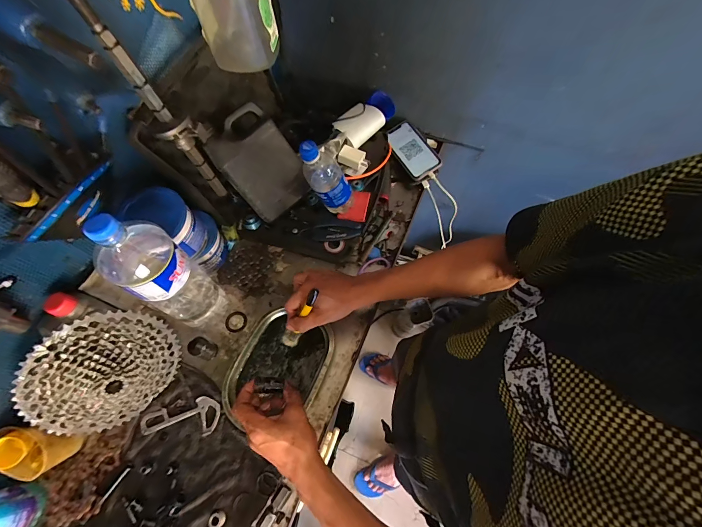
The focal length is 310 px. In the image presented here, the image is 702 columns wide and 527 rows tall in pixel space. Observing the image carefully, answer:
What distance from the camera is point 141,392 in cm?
50.9

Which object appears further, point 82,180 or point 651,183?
point 82,180

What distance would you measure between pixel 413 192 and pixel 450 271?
0.324 meters

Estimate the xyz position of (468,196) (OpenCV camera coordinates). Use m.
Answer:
(0.324, -0.186, 0.870)

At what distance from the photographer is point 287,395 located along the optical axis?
45.6 cm

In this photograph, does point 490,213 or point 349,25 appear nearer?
point 349,25

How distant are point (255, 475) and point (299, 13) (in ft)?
2.941

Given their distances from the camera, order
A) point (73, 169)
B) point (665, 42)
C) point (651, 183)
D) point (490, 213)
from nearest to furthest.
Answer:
point (651, 183), point (73, 169), point (665, 42), point (490, 213)

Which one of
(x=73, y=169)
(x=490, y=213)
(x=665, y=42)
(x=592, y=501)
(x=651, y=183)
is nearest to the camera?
(x=592, y=501)

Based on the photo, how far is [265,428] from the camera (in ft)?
1.323

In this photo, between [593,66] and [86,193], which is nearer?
[86,193]

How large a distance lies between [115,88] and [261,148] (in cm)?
22.8

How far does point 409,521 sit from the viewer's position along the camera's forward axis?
1128 millimetres

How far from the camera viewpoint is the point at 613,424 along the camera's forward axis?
0.603 ft

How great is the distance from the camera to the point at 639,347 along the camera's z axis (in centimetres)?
18.6

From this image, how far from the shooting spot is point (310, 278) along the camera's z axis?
0.506m

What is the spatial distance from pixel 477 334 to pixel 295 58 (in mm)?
799

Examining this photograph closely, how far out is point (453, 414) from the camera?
1.177ft

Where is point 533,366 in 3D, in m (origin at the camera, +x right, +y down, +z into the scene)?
(0.141, 0.080, 0.243)

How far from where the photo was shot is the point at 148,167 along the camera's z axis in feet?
1.646

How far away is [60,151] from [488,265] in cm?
53.7

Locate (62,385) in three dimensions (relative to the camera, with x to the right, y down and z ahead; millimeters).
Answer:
(-398, 168, 434)

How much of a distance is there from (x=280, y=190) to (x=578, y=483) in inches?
22.47
